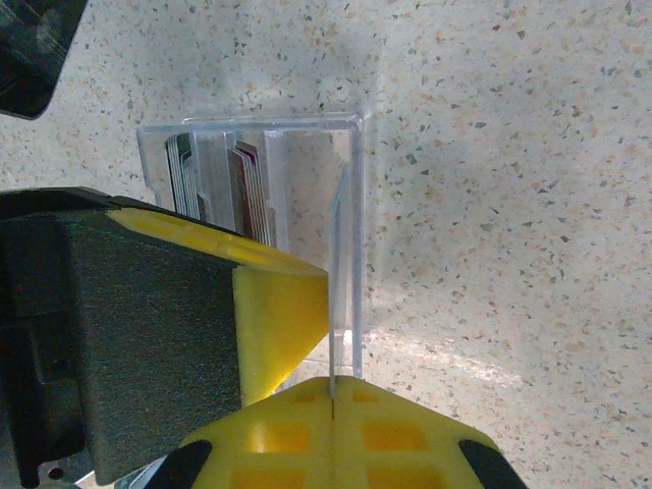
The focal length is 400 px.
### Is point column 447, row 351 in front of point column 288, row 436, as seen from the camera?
no

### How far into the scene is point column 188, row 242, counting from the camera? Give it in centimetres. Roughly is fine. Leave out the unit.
9

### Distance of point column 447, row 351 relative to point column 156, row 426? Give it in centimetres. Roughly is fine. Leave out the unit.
13

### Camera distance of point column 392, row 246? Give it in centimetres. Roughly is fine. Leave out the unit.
18

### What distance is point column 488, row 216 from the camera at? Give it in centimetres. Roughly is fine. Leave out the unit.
16

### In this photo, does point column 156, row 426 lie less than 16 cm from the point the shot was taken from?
yes

